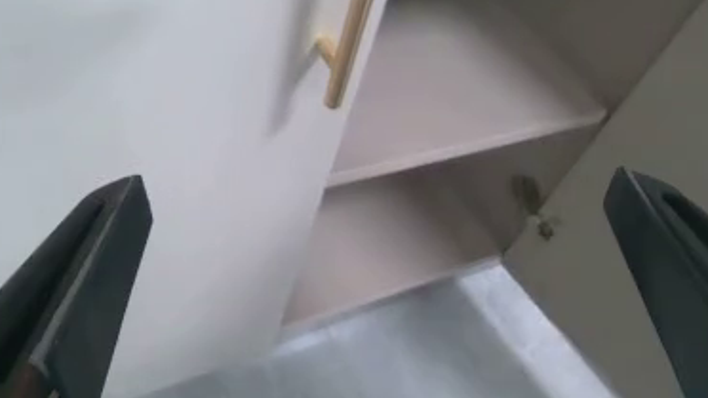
> I'd like the distance from the camera to the spot at pixel (404,124). A rough figure will do. Reply in plain English.
It's about 61 cm away.
> From where this photo was taken, how far away is the spot at pixel (526,391)? A rough figure will do. Reply in plain English.
Approximately 90 cm.
> In this image, which is closer: the spot at pixel (556,27) or the spot at pixel (75,115)? Reply in plain English.
Should be the spot at pixel (75,115).
